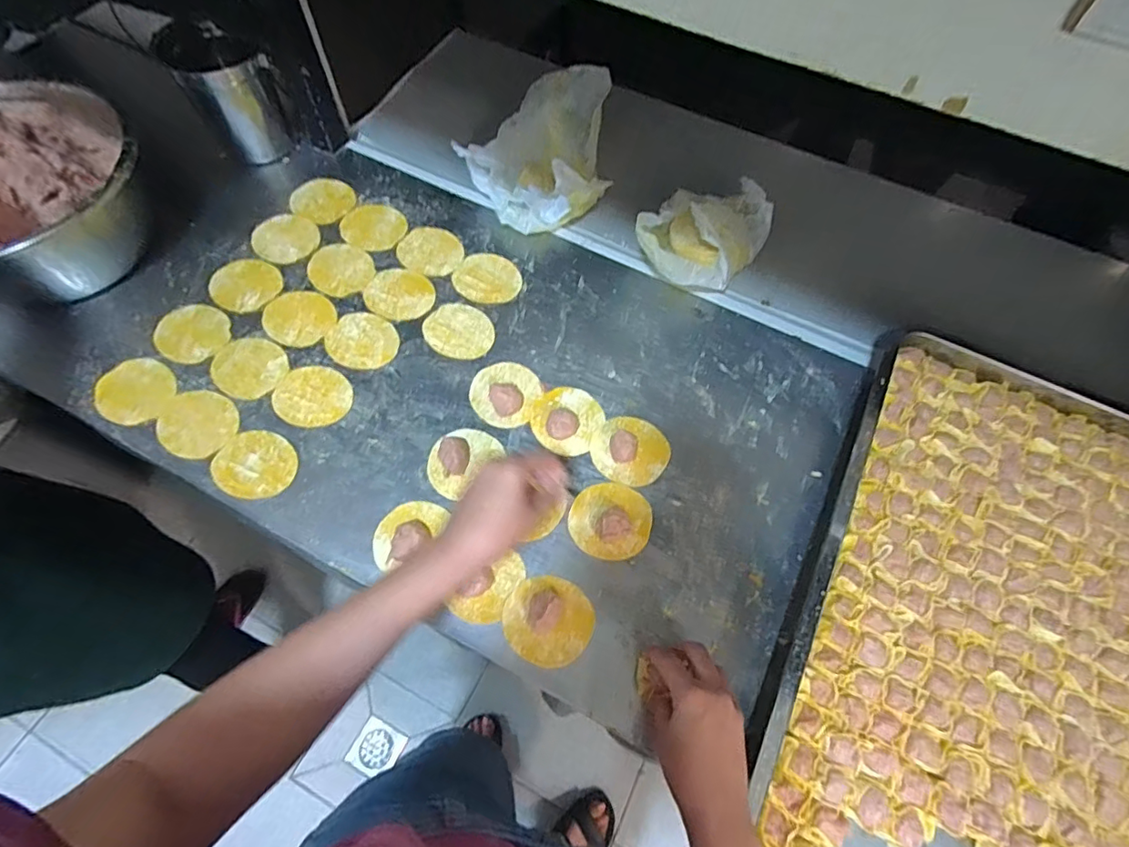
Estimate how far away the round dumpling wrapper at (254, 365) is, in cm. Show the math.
Edge pixels: (209, 368), (289, 368)
True size ≈ 9.1 cm
Size in the image = 289 - 209 = 80 px
Focal length ≈ 540 px
Depth = focal length · true size / size in the image = 540 · 9.1 / 80 = 61.4 cm
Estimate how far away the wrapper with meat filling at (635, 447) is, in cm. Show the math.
Edge pixels: (589, 452), (671, 452)
True size ≈ 8.8 cm
Size in the image = 671 - 589 = 82 px
Depth = focal length · true size / size in the image = 540 · 8.8 / 82 = 58.0 cm
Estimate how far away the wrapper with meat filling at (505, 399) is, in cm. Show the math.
Edge pixels: (468, 394), (542, 394)
True size ≈ 8.3 cm
Size in the image = 542 - 468 = 74 px
Depth = focal length · true size / size in the image = 540 · 8.3 / 74 = 60.6 cm
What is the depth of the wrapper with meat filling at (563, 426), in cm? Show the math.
Edge pixels: (583, 389), (549, 450)
True size ≈ 7.6 cm
Size in the image = √((583 - 549)² + (450 - 389)²) = 70 px
Depth = focal length · true size / size in the image = 540 · 7.6 / 70 = 58.6 cm
